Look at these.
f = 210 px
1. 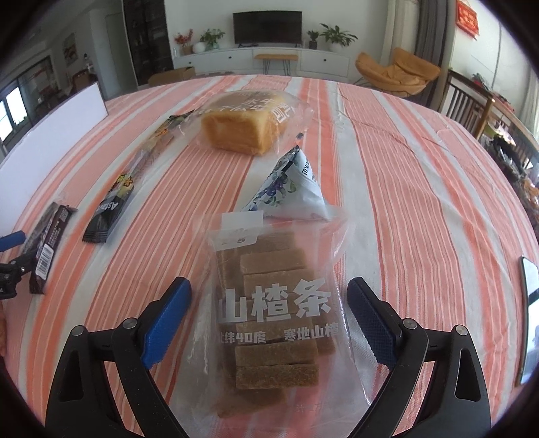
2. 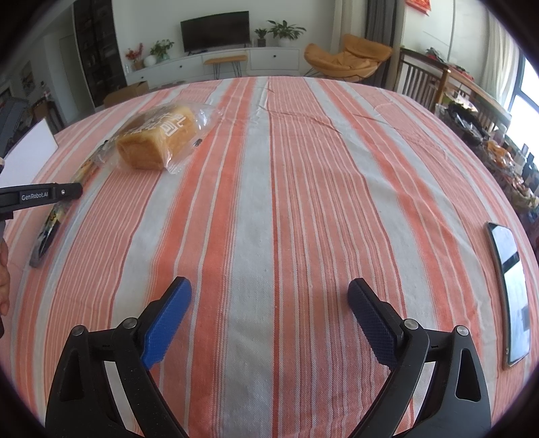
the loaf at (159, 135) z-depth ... 154 mm
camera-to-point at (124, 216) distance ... 150 mm
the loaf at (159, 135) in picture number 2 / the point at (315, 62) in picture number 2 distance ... 1804 mm
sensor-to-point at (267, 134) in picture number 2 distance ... 216 mm
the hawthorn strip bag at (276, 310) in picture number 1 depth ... 87 mm
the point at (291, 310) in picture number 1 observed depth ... 86 mm
